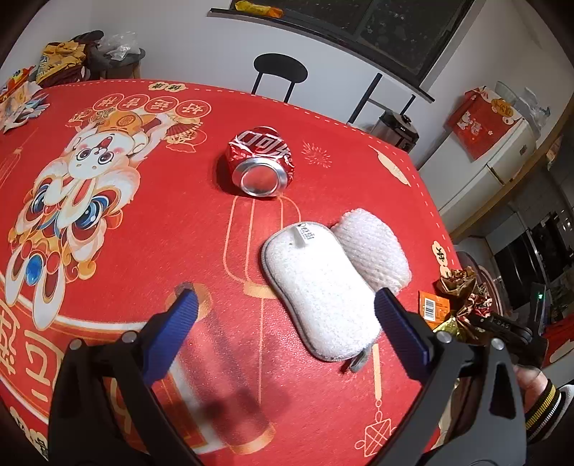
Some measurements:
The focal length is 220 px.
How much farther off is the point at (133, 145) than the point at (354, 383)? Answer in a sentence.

In this image, the point at (133, 145) is behind the point at (354, 383) by roughly 2.9 inches.

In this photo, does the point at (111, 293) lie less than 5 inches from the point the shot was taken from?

no

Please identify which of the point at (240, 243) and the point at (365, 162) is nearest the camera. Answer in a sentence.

Measured from the camera, the closer of the point at (240, 243) and the point at (365, 162) is the point at (240, 243).

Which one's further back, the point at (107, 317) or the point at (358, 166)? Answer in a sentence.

Of the two, the point at (107, 317) and the point at (358, 166), the farther is the point at (358, 166).

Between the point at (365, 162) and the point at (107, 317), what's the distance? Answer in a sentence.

A straight line from the point at (365, 162) to the point at (107, 317) would be 20.1 inches long.

